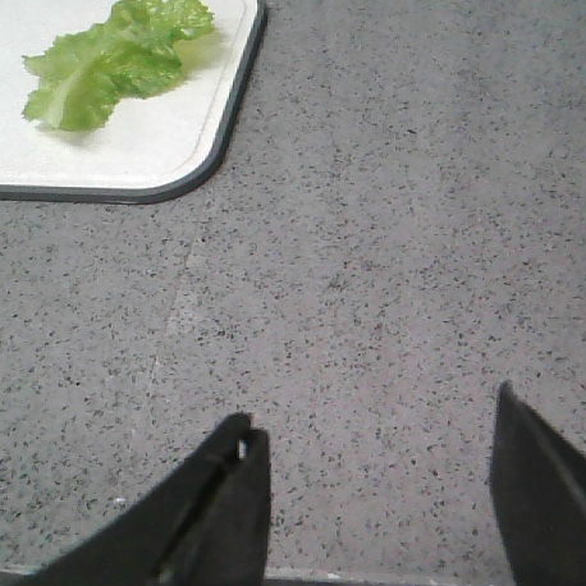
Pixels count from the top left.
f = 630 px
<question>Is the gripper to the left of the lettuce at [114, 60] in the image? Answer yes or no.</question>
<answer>No</answer>
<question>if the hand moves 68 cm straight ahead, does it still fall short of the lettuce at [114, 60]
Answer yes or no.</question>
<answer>No</answer>
